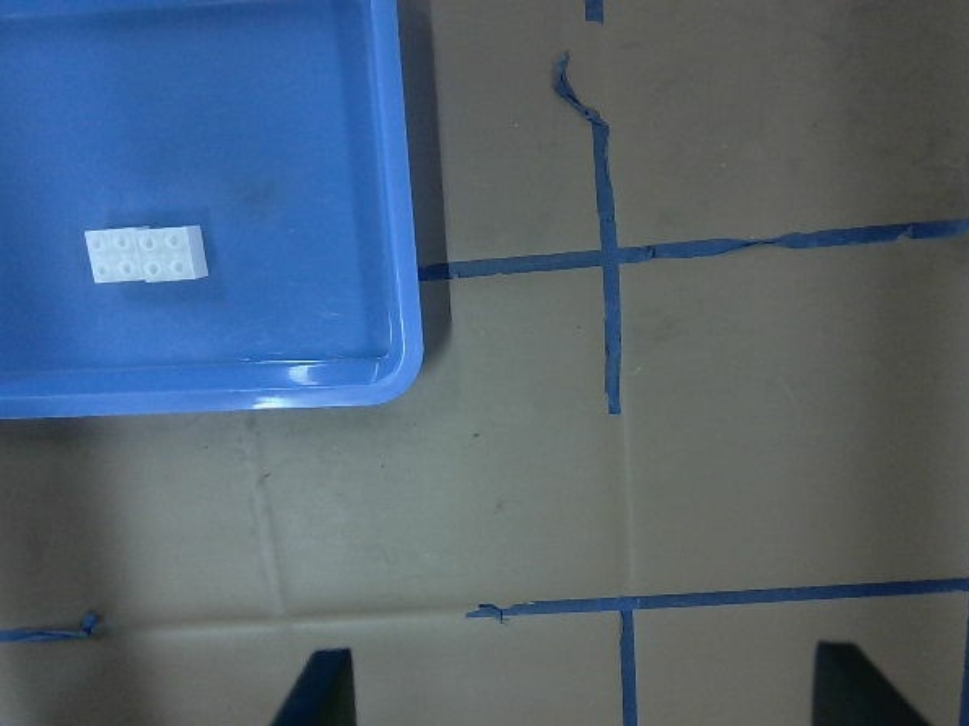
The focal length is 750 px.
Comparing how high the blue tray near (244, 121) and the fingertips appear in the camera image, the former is higher.
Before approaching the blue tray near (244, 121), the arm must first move 7.2 inches to the left and 7.6 inches up.
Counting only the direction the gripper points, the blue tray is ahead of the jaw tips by 12.3 inches.
